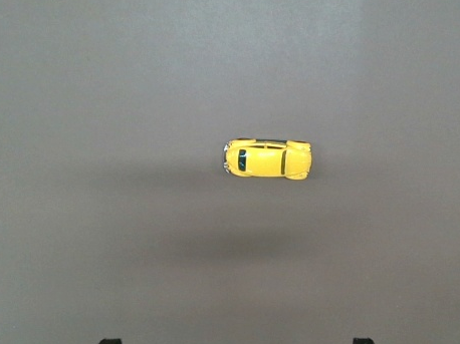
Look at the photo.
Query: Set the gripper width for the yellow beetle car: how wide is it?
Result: The yellow beetle car: about 4.5 centimetres.
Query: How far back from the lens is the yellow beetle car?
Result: Roughly 46.3 centimetres.
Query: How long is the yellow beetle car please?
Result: 10.7 centimetres.
